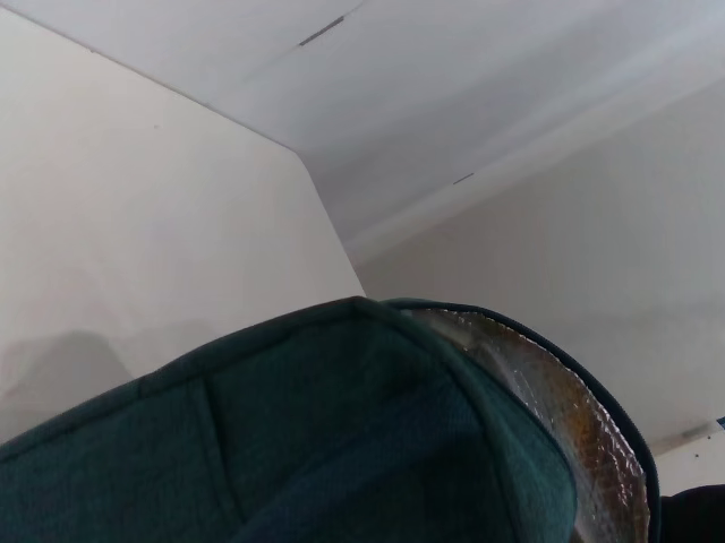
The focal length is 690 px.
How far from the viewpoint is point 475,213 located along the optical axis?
147.6 centimetres

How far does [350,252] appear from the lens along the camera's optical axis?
138.2 centimetres

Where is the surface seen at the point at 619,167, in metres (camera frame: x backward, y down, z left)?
(-1.416, -0.219, -0.537)

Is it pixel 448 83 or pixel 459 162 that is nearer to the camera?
pixel 448 83

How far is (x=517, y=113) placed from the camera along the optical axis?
3.317 ft

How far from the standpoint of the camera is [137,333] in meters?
0.38

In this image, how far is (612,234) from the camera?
1.43 meters

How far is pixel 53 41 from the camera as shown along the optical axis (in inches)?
16.77

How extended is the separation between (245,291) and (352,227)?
0.72 m

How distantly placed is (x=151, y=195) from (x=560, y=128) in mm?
914

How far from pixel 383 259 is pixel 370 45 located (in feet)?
2.99

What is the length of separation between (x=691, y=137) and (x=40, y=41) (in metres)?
1.30

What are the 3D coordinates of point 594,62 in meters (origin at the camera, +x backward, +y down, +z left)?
(-0.945, -0.289, -0.324)

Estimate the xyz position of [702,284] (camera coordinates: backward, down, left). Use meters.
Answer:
(-1.412, 0.019, -0.704)

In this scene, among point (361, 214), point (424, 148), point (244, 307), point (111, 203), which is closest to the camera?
point (111, 203)

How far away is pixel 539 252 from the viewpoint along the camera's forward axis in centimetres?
145.9

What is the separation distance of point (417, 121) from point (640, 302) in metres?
0.80

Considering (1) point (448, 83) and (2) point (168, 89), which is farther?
(1) point (448, 83)

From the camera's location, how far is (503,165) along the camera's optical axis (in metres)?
1.27

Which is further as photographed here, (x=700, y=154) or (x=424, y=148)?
(x=700, y=154)

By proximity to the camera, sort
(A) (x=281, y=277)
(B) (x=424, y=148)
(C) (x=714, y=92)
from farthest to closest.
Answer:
(C) (x=714, y=92) → (B) (x=424, y=148) → (A) (x=281, y=277)

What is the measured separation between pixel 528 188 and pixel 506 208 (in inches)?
2.37

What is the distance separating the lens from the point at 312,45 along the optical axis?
1.914ft
